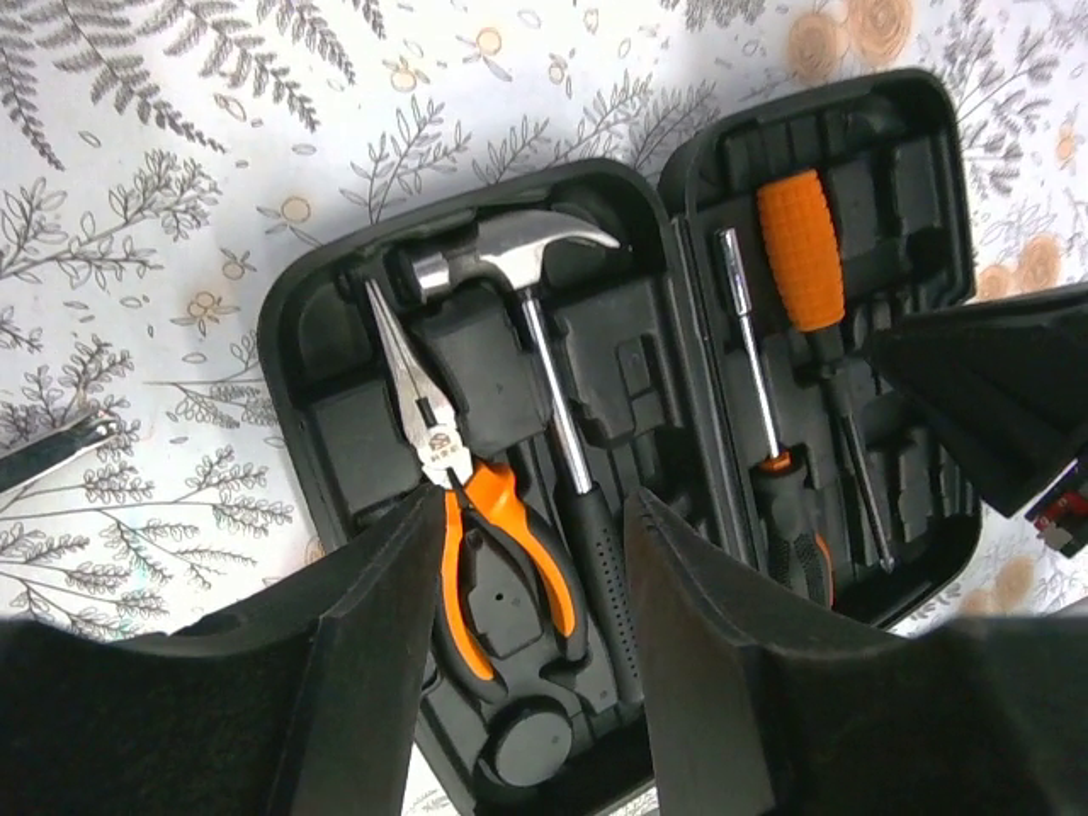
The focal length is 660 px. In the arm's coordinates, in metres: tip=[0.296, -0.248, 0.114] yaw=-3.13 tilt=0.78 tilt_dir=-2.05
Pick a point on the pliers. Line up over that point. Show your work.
Pliers: at (485, 488)
Where the gripper would land: (433, 427)
Error right in the image ≈ 0.017 m
Error up in the image ≈ -0.023 m
Image right, in the arm's axes = (cos(yaw), sin(yaw)) = (cos(-3.13), sin(-3.13)) = (-1.000, -0.012)
Image up, in the arm's axes = (-sin(yaw), cos(yaw)) = (0.012, -1.000)
Move = error right × image right + error up × image up = 0.017 × (-1.000, -0.012) + (-0.023) × (0.012, -1.000) = (-0.017, 0.023) m
New position = tip + move = (0.296, -0.248) + (-0.017, 0.023) = (0.279, -0.225) m
Distance to move = √((-0.017)² + 0.023²) = 0.029 m
Lined up already (within 0.02 m)? 0.029 ≥ 0.02, so no
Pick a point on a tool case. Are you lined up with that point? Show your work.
Tool case: at (648, 349)
Where the gripper would land: (433, 427)
Error right in the image ≈ 0.080 m
Error up in the image ≈ 0.022 m
Image right, in the arm's axes = (cos(yaw), sin(yaw)) = (cos(-3.13), sin(-3.13)) = (-1.000, -0.012)
Image up, in the arm's axes = (-sin(yaw), cos(yaw)) = (0.012, -1.000)
Move = error right × image right + error up × image up = 0.080 × (-1.000, -0.012) + 0.022 × (0.012, -1.000) = (-0.080, -0.023) m
New position = tip + move = (0.296, -0.248) + (-0.080, -0.023) = (0.216, -0.271) m
Distance to move = √((-0.080)² + (-0.023)²) = 0.083 m
Lined up (within 0.02 m)? 0.083 ≥ 0.02, so no
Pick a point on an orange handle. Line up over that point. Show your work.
Orange handle: at (794, 216)
Where the gripper would land: (433, 427)
Error right in the image ≈ 0.143 m
Error up in the image ≈ 0.072 m
Image right, in the arm's axes = (cos(yaw), sin(yaw)) = (cos(-3.13), sin(-3.13)) = (-1.000, -0.012)
Image up, in the arm's axes = (-sin(yaw), cos(yaw)) = (0.012, -1.000)
Move = error right × image right + error up × image up = 0.143 × (-1.000, -0.012) + 0.072 × (0.012, -1.000) = (-0.142, -0.074) m
New position = tip + move = (0.296, -0.248) + (-0.142, -0.074) = (0.154, -0.322) m
Distance to move = √((-0.142)² + (-0.074)²) = 0.160 m
Lined up already (within 0.02 m)? 0.160 ≥ 0.02, so no
